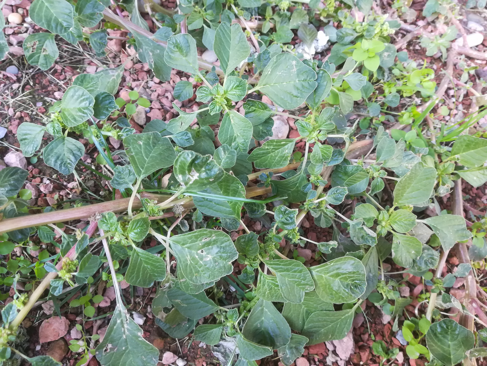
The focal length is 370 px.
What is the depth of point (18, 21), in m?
0.312
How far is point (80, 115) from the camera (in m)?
0.222
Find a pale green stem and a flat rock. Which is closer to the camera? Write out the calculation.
Pale green stem: pixel (133, 196), depth ≈ 22.2 cm
Flat rock: pixel (53, 329), depth ≈ 25.5 cm
Compare the depths: 22.2 < 25.5
Closer: pale green stem
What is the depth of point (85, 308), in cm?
26.4
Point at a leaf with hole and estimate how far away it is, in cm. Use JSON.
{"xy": [204, 255], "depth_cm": 21.3}
